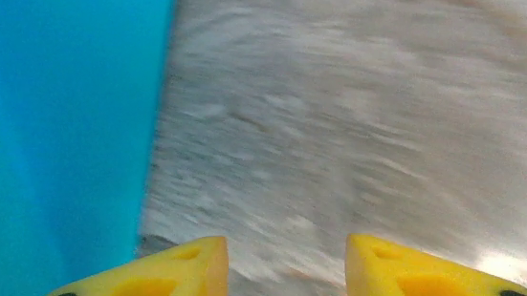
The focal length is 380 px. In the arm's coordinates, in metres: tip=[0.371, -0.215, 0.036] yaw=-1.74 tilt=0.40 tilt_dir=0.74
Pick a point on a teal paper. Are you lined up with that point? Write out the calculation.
Teal paper: pixel (65, 76)
Going straight down, the gripper lands at: (303, 224)
Error right in the picture ≈ -0.071 m
Error up in the picture ≈ 0.042 m
Picture right, in the arm's axes = (cos(yaw), sin(yaw)) = (cos(-1.74), sin(-1.74)) = (-0.168, -0.986)
Picture up, in the arm's axes = (-sin(yaw), cos(yaw)) = (0.986, -0.168)
Move = error right × picture right + error up × picture up = -0.071 × (-0.168, -0.986) + 0.042 × (0.986, -0.168) = (0.053, 0.063) m
New position = tip + move = (0.371, -0.215) + (0.053, 0.063) = (0.424, -0.152) m
Distance to move = √(0.053² + 0.063²) = 0.082 m
Lined up (within 0.02 m)? 0.082 ≥ 0.02, so no
